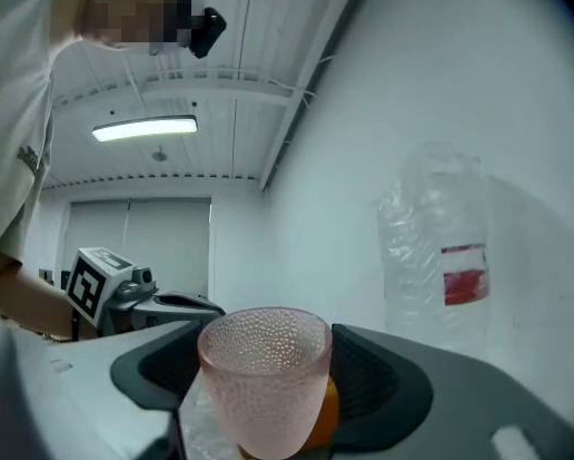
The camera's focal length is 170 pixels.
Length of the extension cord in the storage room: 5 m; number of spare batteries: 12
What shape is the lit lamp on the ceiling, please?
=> It is long and narrow, like a bar.
Tell me which of the spot at pixel x=200, y=286 and the cup located at x=264, y=389 sits nearer to the lens.
=> The cup located at x=264, y=389
Does the camera see the spot at pixel x=245, y=137 from a shorter distance than the spot at pixel x=338, y=255? True or false?
=> False
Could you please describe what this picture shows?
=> A textured, translucent pinkish cup sits between the dark jaws of a gripper in a white room, with a clear plastic bottle with a red and white label to the right and part of a person and a device with a black-and-white marker to the left.
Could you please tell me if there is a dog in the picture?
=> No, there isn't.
Distance between the cup located at x=264, y=389 and the spot at pixel x=184, y=185 please
Use m. A rough figure will do.
=> 3.6 m
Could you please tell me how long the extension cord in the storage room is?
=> It is 5 m long.
I want to know how far the spot at pixel x=184, y=185 is from the camera. Use m. A rough figure will do.
=> 2.9 m
